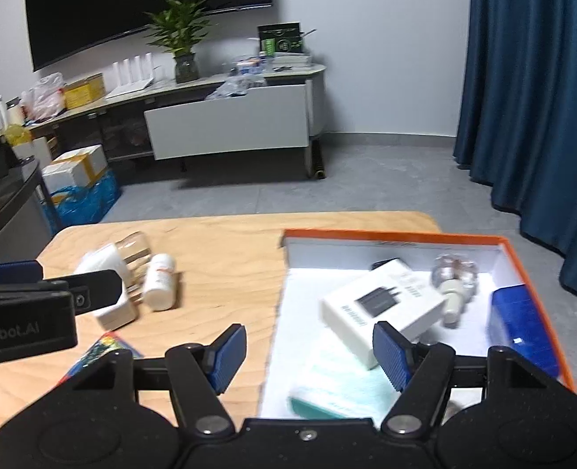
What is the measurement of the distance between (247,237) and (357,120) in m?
1.364

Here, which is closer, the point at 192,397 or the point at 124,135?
the point at 192,397

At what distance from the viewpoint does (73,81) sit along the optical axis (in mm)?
1389

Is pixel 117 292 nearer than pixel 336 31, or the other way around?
pixel 117 292

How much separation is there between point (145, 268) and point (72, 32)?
169.0 cm

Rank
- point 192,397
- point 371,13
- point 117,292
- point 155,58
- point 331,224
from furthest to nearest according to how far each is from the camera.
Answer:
point 155,58, point 371,13, point 331,224, point 117,292, point 192,397

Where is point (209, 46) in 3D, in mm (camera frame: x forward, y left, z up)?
(1356, 386, 897)

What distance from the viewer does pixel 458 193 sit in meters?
1.202

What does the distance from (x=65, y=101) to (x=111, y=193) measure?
0.591 metres

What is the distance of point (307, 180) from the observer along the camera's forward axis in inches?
52.71

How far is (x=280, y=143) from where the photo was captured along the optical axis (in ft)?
3.781

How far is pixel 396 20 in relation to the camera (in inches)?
47.74

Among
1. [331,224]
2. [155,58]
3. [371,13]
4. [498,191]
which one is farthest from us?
[155,58]

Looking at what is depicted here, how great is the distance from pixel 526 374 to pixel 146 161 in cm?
183.8

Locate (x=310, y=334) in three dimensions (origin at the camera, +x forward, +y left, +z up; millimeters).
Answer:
(266, -18, -83)

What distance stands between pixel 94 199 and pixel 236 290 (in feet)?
3.876

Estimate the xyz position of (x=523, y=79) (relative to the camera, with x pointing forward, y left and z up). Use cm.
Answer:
(81.2, -78.2, 54.7)

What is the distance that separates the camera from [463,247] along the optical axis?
0.287 metres

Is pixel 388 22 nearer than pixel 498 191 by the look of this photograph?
No

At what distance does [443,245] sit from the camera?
0.953 feet

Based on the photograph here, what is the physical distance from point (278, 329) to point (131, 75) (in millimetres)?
1603

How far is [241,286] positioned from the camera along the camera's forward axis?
32.0 cm

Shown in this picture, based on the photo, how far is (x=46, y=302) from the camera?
0.091 metres
